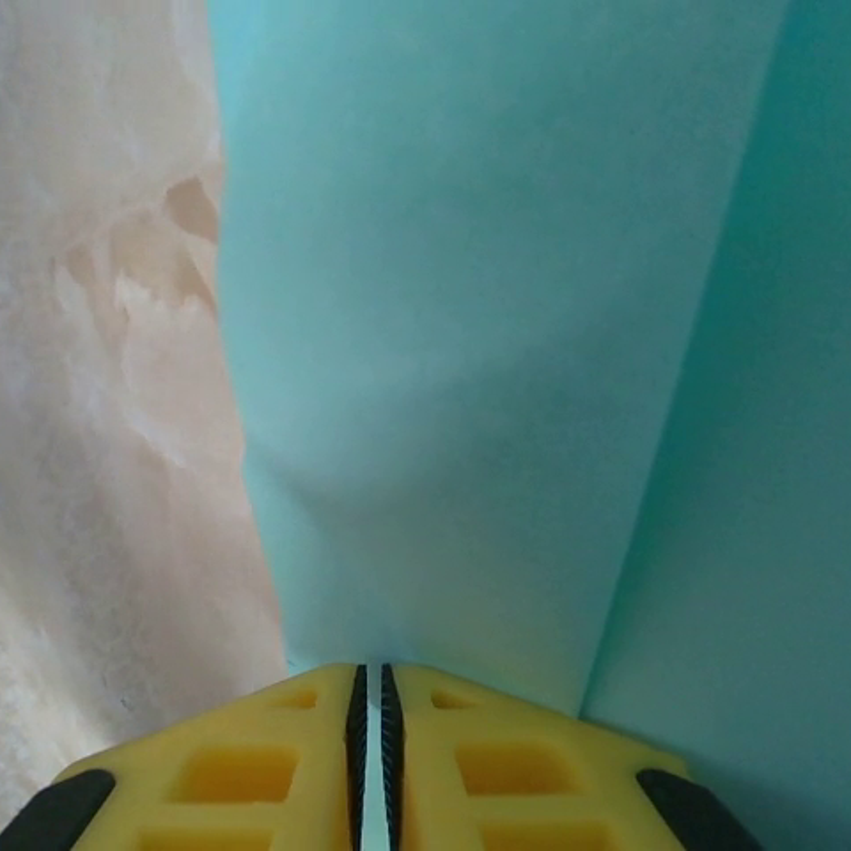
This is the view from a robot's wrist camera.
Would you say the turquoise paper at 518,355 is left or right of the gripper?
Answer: right
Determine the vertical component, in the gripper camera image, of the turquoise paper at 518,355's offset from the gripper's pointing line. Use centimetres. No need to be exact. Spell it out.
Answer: five centimetres up
